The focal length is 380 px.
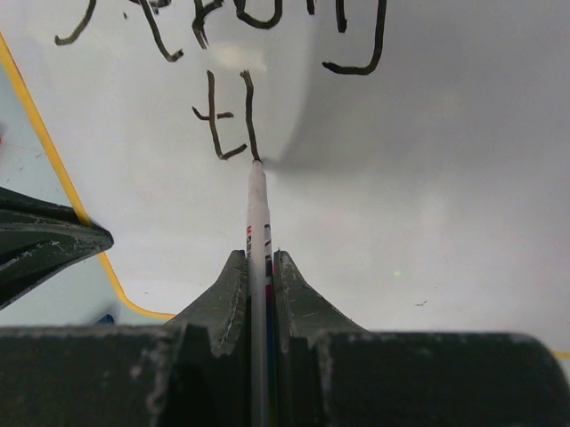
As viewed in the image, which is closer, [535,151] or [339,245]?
[535,151]

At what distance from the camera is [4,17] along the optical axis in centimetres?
13.9

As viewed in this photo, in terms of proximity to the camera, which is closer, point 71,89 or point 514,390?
point 514,390

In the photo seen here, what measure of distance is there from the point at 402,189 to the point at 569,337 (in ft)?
0.580

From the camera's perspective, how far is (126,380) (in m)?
0.031

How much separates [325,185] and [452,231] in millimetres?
72

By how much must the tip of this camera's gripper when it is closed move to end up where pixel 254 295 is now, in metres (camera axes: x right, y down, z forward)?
(0.001, 0.003, -0.052)

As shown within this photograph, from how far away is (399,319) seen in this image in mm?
261

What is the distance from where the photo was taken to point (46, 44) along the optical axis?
14.6cm

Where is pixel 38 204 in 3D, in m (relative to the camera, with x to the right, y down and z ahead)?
(-0.138, -0.005, 0.206)

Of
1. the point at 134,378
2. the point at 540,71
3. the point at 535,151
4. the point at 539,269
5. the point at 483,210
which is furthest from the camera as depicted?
the point at 539,269

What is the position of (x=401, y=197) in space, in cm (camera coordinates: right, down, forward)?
(5.6, -0.8, 18.9)

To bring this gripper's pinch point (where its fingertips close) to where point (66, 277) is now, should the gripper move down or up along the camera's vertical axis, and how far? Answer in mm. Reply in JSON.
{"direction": "down", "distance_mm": 38}

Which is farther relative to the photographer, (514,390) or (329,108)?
(329,108)

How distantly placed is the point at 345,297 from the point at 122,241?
145mm

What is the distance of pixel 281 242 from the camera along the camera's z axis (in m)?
0.219

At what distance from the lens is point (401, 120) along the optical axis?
0.161 metres

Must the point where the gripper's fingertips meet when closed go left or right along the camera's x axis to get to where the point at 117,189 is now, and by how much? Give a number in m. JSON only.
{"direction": "left", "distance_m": 0.082}

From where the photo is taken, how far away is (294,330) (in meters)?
0.073

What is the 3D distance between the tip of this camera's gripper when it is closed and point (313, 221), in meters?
0.063

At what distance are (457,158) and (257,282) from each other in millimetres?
114

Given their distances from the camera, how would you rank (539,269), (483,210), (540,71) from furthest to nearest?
(539,269) → (483,210) → (540,71)

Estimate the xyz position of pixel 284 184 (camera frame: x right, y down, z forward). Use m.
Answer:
(0.000, -0.014, 0.190)

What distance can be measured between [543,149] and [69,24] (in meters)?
0.197

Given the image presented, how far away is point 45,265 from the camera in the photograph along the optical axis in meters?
0.212

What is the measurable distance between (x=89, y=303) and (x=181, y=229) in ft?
0.521

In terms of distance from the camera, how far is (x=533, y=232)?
0.650 ft
